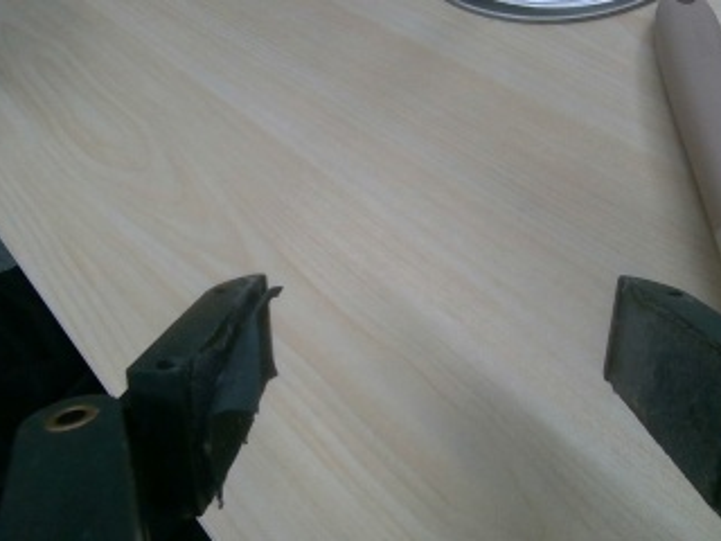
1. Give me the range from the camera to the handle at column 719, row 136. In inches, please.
6.4 in
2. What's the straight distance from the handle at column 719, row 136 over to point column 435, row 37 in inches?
5.1 in
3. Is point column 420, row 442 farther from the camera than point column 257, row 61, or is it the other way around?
point column 257, row 61
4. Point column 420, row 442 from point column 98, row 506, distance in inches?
4.3 in
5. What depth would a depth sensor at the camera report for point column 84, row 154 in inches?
9.3 in
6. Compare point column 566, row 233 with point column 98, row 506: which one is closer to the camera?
point column 98, row 506
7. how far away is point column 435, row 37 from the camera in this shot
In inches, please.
9.0 in
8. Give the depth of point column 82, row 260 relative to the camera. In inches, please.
8.1 in
